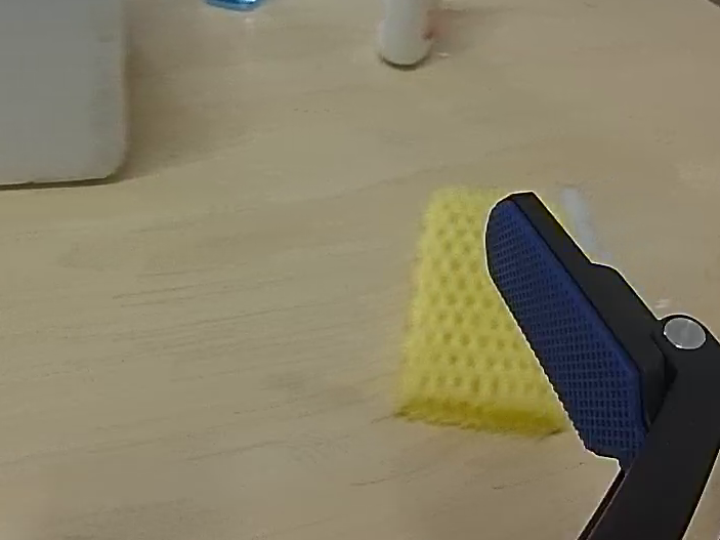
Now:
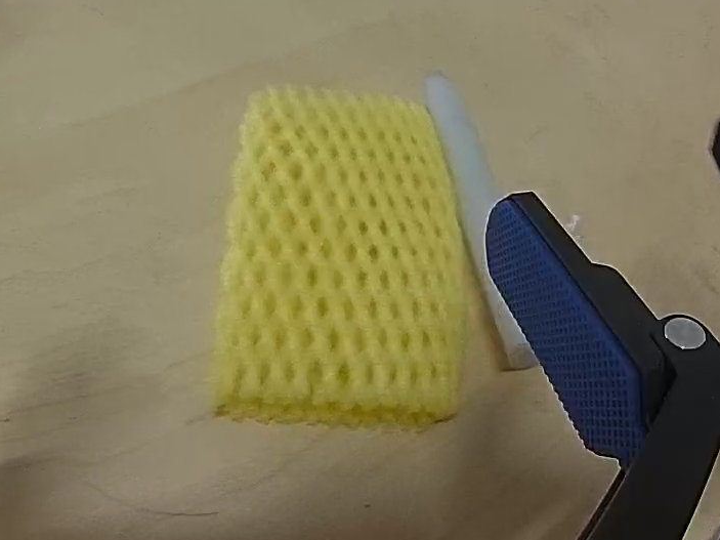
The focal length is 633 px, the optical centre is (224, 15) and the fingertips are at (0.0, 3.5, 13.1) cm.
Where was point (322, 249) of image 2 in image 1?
[484, 302]
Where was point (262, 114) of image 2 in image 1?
[443, 206]
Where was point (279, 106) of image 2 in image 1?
[455, 201]
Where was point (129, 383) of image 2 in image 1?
[332, 391]
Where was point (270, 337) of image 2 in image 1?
[446, 358]
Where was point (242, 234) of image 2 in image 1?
[427, 288]
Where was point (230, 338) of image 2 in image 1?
[417, 359]
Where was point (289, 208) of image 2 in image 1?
[461, 273]
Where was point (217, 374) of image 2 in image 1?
[406, 383]
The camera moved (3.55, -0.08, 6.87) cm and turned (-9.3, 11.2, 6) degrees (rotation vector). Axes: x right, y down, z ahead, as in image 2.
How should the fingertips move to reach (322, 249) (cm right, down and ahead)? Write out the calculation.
In image 1: (484, 302)
Lens distortion: too large to triangulate
Depth ~ 16.0 cm
Right of the camera ~ 2.6 cm
Down from the camera ~ 6.3 cm
From the fingertips = (right, down, depth) - fingertips = (2.6, 6.3, 16.0) - (0.0, 3.5, 13.1) = (2.6, 2.8, 2.9) cm
If I closed now, would that point be between the fingertips? no
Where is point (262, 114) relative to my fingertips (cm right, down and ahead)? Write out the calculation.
In image 1: (443, 206)
Lens distortion: too large to triangulate
Depth ~ 20.4 cm
Right of the camera = (x - centre x) * depth / focal length = (262 - 224) * 20.4 / 633 = 1.2 cm
Down from the camera = (y - centre y) * depth / focal length = (114 - 15) * 20.4 / 633 = 3.2 cm
From the fingertips = (right, down, depth) - fingertips = (1.2, 3.2, 20.4) - (0.0, 3.5, 13.1) = (1.2, -0.3, 7.3) cm
If I closed now, would that point be between the fingertips? no
